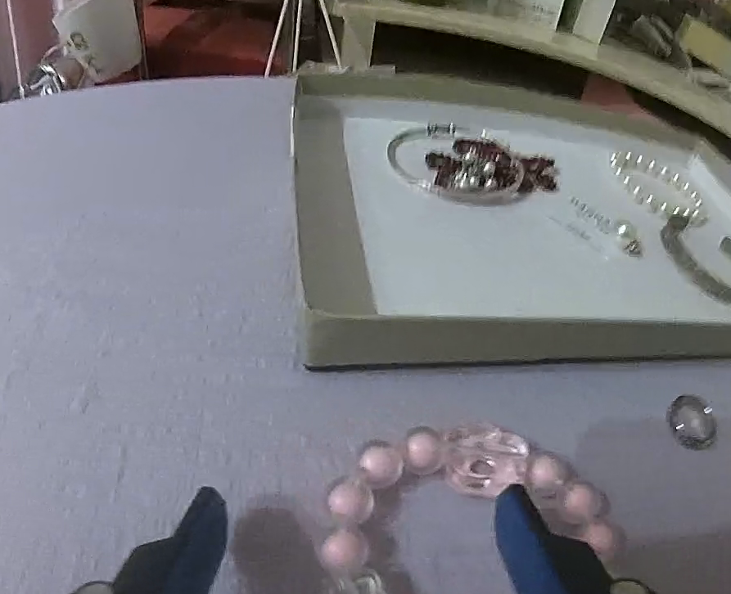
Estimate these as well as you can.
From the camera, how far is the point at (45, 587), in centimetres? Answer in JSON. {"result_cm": 9.9}
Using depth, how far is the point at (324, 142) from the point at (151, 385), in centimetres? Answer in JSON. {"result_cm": 16.4}
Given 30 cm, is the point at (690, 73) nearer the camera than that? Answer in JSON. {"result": false}
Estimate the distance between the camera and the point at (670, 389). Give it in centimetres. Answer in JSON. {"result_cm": 17.2}
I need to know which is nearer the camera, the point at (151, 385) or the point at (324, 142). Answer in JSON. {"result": "point at (151, 385)"}
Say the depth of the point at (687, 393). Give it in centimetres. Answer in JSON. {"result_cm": 17.1}
